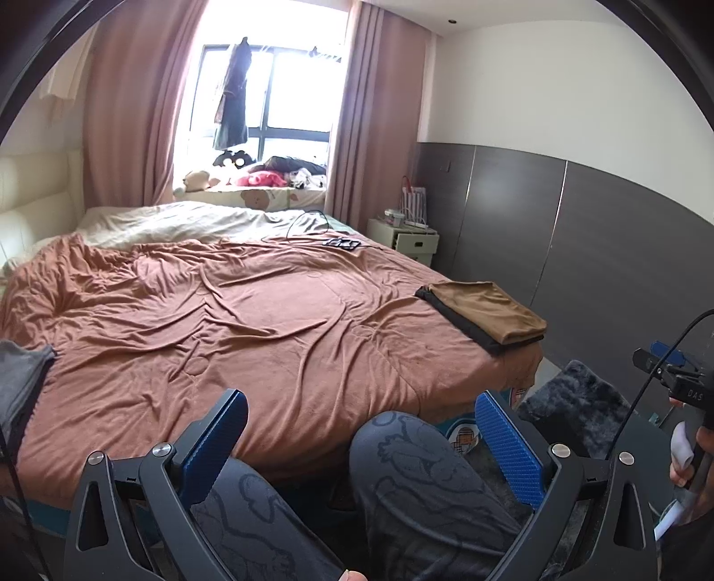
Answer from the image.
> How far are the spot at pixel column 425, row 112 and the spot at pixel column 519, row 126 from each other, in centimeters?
94.0 centimeters.
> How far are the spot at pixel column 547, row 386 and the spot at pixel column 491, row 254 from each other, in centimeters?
92.5 centimeters.
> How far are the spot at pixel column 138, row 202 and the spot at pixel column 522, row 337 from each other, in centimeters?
207.3 centimeters.
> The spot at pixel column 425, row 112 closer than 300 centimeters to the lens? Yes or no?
Yes.
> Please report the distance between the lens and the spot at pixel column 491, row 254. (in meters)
1.649 meters.
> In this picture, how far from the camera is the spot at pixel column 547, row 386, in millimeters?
1105 millimeters.
